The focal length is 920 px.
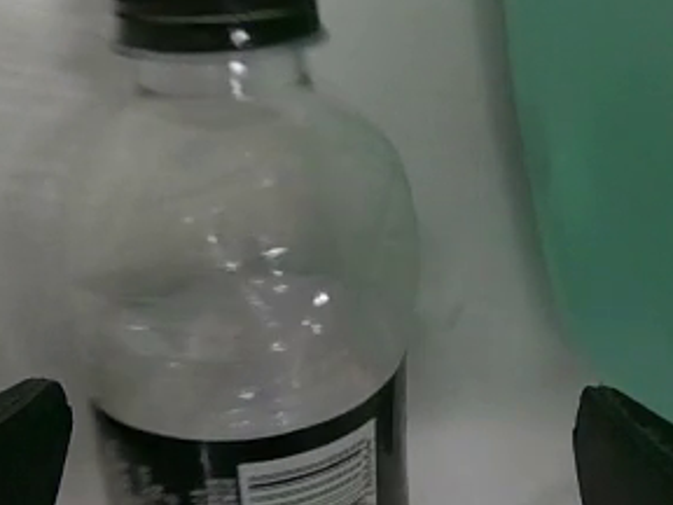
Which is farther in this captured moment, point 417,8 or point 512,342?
point 512,342

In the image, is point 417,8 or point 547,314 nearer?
point 417,8

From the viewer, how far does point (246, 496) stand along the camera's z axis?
0.137 meters

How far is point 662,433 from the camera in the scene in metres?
0.116

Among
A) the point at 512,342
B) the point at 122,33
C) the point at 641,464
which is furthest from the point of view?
the point at 512,342

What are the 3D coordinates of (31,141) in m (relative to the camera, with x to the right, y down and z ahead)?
(-0.052, -0.019, 0.160)

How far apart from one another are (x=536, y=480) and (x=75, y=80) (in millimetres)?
156

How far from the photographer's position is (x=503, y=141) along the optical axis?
0.639 ft

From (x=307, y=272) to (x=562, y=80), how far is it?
0.058 metres

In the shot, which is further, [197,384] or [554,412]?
[554,412]

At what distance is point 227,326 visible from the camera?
5.23 inches

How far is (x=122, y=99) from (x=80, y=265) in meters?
0.032

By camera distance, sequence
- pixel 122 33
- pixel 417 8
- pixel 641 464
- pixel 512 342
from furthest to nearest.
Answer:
1. pixel 512 342
2. pixel 417 8
3. pixel 122 33
4. pixel 641 464

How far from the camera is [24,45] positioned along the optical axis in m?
0.153

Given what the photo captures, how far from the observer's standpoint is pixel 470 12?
7.09 inches

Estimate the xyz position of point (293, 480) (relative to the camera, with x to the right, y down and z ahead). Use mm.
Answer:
(-6, 35, 137)

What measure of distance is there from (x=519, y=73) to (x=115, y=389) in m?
0.093

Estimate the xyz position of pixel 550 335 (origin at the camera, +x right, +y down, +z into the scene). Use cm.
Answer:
(5.2, 2.0, 22.2)

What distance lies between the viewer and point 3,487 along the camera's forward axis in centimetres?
12.3

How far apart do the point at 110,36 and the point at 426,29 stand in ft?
0.195

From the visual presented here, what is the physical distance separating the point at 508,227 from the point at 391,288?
2.58 inches

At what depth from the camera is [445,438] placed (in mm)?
223

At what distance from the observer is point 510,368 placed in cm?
22.2
